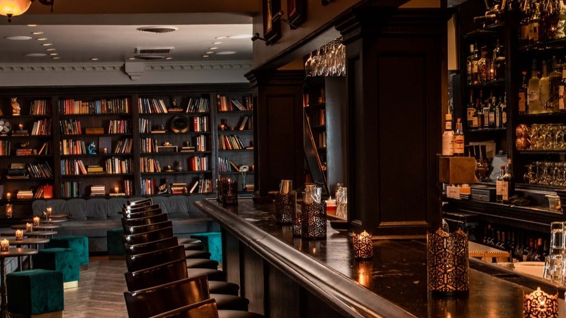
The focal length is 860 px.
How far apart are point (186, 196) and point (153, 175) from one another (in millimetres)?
916

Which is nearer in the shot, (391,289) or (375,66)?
(391,289)

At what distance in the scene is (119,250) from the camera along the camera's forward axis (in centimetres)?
1352

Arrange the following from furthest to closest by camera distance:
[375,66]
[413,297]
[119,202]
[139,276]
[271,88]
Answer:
[119,202] > [271,88] > [375,66] > [139,276] > [413,297]

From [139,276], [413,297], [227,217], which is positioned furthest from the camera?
[227,217]

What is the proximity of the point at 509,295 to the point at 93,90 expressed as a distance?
14013 mm

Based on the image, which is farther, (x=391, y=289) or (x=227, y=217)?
(x=227, y=217)

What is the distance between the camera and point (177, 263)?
376cm

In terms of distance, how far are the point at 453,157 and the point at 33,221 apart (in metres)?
8.79

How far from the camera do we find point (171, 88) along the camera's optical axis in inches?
631

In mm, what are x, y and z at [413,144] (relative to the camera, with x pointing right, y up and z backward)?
(687, 79, -4495)

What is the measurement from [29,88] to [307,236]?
1228cm

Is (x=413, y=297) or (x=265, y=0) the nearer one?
(x=413, y=297)

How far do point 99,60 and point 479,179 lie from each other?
8997 mm

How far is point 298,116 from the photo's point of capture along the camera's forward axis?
7.97 metres

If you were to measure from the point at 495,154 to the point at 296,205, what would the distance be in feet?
11.9

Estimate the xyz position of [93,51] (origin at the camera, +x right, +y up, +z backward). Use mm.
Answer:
(-2941, 1680, -13983)

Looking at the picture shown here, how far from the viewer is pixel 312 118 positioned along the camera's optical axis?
10.6m

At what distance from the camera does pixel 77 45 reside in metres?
13.1

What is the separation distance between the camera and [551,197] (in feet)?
20.8

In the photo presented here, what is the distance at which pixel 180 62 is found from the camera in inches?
619

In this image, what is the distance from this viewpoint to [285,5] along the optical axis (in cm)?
659

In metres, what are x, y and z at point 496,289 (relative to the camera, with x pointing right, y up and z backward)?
(0.68, -0.42, -2.66)
